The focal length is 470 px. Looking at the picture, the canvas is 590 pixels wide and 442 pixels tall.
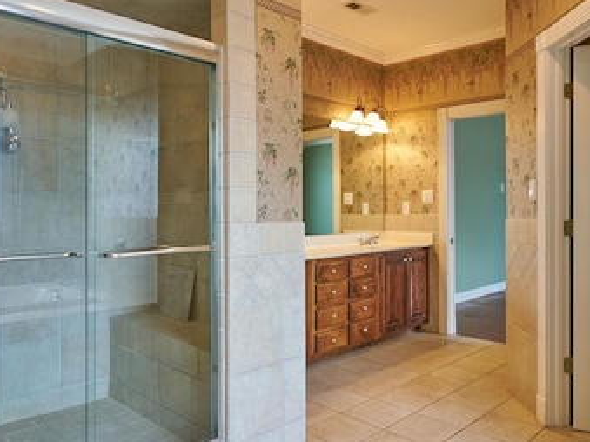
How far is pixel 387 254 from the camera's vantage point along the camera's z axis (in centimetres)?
424

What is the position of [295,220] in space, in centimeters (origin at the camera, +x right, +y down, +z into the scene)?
(0, 0, 238)

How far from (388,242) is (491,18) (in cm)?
217

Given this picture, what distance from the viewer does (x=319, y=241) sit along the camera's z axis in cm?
450

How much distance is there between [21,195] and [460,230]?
201 inches

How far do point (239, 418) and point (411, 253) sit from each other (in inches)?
108

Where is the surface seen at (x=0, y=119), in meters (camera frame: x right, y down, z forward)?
(-1.55, -0.54, 2.56)

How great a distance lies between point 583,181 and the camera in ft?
8.16

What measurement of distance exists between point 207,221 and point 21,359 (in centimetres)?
140

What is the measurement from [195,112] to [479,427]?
2300mm

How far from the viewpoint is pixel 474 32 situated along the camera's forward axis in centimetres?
416

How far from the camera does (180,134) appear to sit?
103 inches

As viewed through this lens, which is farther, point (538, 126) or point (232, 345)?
point (538, 126)

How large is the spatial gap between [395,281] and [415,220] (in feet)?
2.46

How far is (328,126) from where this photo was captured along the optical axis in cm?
454

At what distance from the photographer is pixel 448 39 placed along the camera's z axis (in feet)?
14.2

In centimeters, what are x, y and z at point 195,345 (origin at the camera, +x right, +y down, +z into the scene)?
(-51, 64, 244)

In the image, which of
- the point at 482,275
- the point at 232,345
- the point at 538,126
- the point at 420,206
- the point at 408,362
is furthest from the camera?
the point at 482,275

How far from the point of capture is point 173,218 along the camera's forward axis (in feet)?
8.33

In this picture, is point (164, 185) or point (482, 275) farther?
point (482, 275)

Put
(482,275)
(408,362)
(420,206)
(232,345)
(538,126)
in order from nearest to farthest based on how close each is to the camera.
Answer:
1. (232,345)
2. (538,126)
3. (408,362)
4. (420,206)
5. (482,275)

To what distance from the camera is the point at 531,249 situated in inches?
107

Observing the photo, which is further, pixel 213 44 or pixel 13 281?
pixel 13 281
